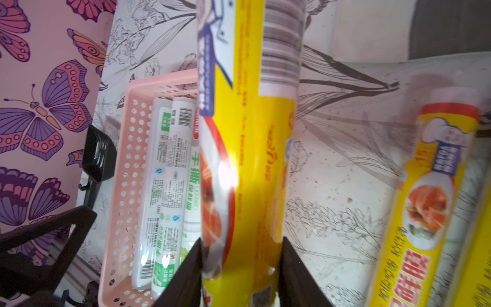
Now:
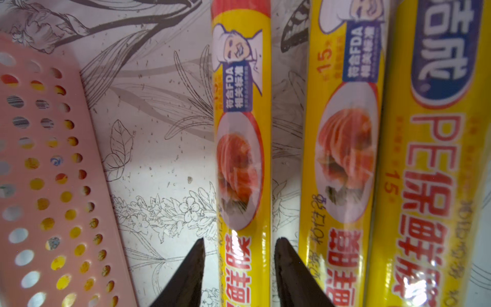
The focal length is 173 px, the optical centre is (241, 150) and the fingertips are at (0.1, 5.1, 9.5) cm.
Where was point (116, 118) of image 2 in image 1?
[298, 140]
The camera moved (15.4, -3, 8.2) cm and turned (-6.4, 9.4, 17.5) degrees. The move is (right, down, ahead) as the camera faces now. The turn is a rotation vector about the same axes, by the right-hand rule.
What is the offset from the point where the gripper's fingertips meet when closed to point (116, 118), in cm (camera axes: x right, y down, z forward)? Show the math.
Match in image 1: (298, 140)
Lens distortion: small
With the camera's turn undone = (298, 140) rotated by (6.4, -9.4, -17.5) degrees = (261, 109)
Disparity in x = 261 - 116 = 145 px
Pixels from centre = 261 - 241 = 20 px
Depth = (focal length * move right - pixels from centre * move ahead) / disparity = (173 * 15.4 - 20 * 8.2) / 145 = (2664.2 - 164) / 145 = 2500.2 / 145 = 17.2 cm
Right of the camera ≈ -12.5 cm
Down from the camera ≈ -3.0 cm
From the fingertips = (right, down, depth) - fingertips = (-12.5, -3.0, 17.2) - (0.1, 5.1, 9.5) = (-12.6, -8.1, 7.7) cm
Is that point where the fingertips would close? no
